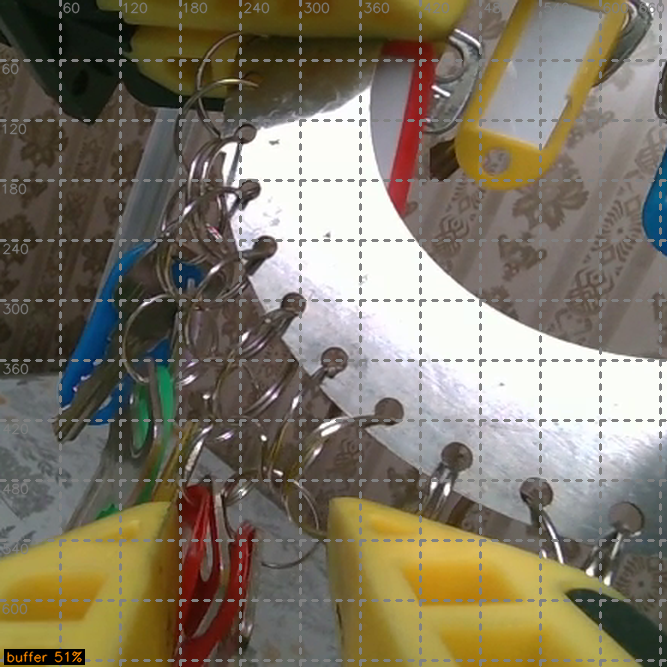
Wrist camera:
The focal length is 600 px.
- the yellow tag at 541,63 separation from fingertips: 11cm.
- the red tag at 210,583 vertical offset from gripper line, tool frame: Down 1cm.
